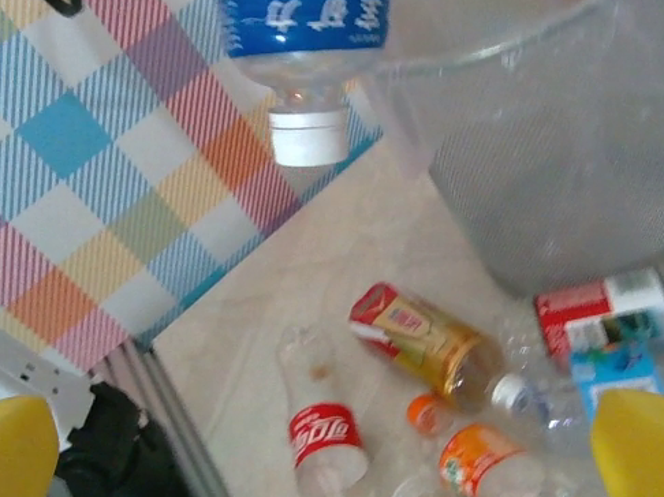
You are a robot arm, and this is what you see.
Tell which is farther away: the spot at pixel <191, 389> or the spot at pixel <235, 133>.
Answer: The spot at pixel <235, 133> lies farther out.
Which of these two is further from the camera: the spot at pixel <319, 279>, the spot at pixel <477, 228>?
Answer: I'd go with the spot at pixel <319, 279>.
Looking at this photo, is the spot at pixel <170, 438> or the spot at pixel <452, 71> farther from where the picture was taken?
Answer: The spot at pixel <170, 438> is farther.
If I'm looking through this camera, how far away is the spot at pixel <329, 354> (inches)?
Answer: About 22.8 inches.
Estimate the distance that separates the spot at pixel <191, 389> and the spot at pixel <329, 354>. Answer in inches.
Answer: Around 8.0 inches, point to point.
